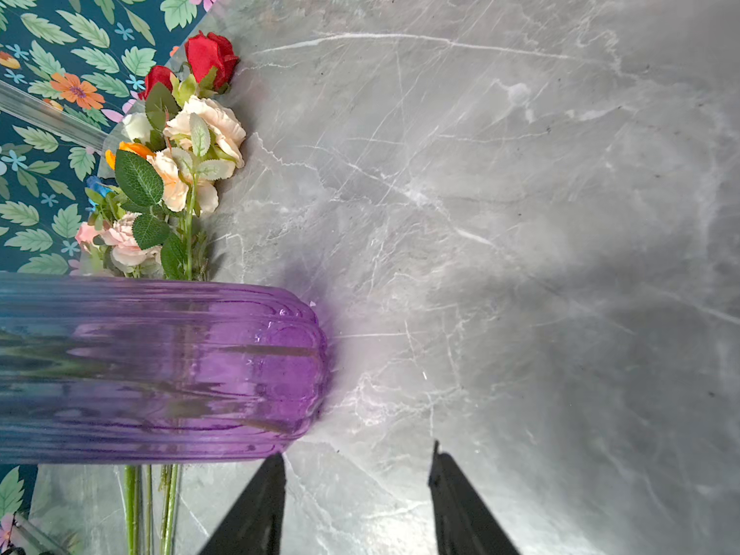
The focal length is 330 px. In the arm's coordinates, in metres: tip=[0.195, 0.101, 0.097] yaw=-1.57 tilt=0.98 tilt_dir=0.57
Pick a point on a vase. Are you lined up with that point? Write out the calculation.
Vase: at (19, 369)
Where the gripper would land, going straight down: (465, 439)
Error right in the picture ~ -0.150 m
Error up in the picture ~ 0.032 m
Picture right, in the arm's axes = (cos(yaw), sin(yaw)) = (cos(-1.57), sin(-1.57)) = (0.001, -1.000)
Picture up, in the arm's axes = (-sin(yaw), cos(yaw)) = (1.000, 0.001)
Move = error right * picture right + error up * picture up = -0.150 * (0.001, -1.000) + 0.032 * (1.000, 0.001) = (0.032, 0.150) m
New position = tip + move = (0.195, 0.101) + (0.032, 0.150) = (0.227, 0.251) m
Length of the move = sqrt(0.032**2 + 0.150**2) = 0.153 m
Lined up (within 0.02 m)? 0.153 >= 0.02, so no
